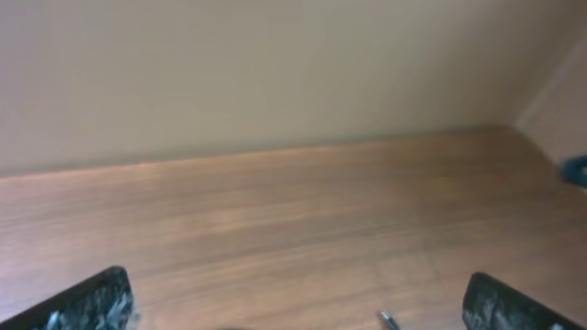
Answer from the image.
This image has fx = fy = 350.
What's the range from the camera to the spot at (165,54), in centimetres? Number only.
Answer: 54.6
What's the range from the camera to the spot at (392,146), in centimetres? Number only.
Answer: 80.9
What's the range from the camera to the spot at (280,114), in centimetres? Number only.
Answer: 69.9
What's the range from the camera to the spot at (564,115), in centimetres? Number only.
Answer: 82.2
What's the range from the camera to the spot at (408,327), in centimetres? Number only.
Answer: 51.6
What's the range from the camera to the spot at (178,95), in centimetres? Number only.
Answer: 60.4
